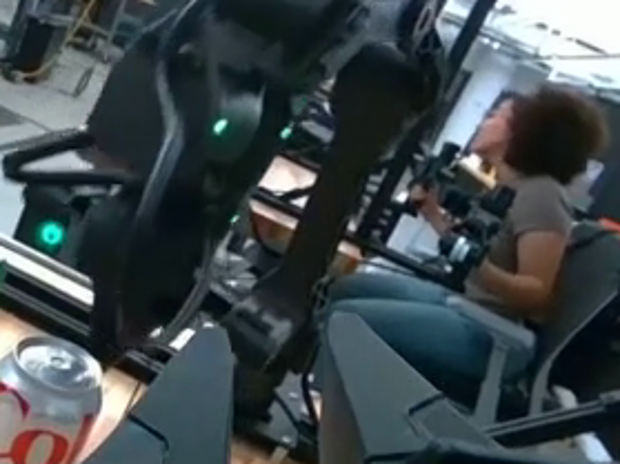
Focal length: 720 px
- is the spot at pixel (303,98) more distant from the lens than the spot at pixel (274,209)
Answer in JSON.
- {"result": false}
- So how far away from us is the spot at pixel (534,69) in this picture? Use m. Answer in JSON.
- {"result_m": 4.99}
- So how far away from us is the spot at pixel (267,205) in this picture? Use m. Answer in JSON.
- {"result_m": 1.82}
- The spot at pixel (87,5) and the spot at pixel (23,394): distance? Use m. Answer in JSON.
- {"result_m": 5.12}
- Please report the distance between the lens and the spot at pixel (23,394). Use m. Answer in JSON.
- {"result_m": 0.37}
